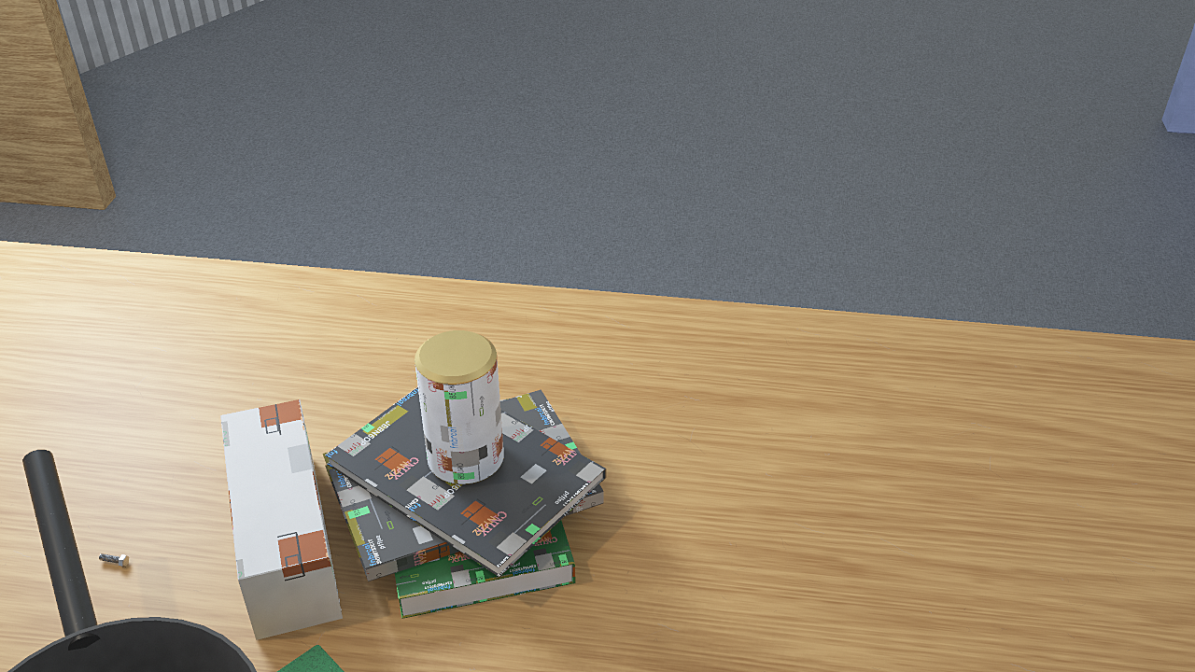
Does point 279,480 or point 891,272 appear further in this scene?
point 891,272

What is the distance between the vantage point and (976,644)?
0.927 m

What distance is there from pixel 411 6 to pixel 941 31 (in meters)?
1.839

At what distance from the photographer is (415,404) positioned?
106.7 cm

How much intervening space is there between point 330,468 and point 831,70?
9.917ft

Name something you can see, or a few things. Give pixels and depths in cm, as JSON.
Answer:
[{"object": "box", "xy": [278, 521], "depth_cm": 92.7}, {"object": "book", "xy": [475, 510], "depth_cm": 96.6}]

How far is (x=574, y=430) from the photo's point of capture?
3.668 ft

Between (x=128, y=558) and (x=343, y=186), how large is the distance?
2.277 metres

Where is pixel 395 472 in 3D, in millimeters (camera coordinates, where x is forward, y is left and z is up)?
(999, 174, -118)

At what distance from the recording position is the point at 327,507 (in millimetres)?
1041

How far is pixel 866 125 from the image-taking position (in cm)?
343.1

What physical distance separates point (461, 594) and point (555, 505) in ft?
0.344

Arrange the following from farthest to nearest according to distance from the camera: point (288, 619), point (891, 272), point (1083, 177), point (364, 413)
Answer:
1. point (1083, 177)
2. point (891, 272)
3. point (364, 413)
4. point (288, 619)

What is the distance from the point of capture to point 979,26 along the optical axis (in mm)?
3971

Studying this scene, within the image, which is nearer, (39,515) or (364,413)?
(39,515)

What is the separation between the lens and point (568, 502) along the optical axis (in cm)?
97.3

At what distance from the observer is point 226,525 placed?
1.024 metres

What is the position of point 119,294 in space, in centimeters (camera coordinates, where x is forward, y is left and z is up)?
(128.7, 53.1, 4.6)
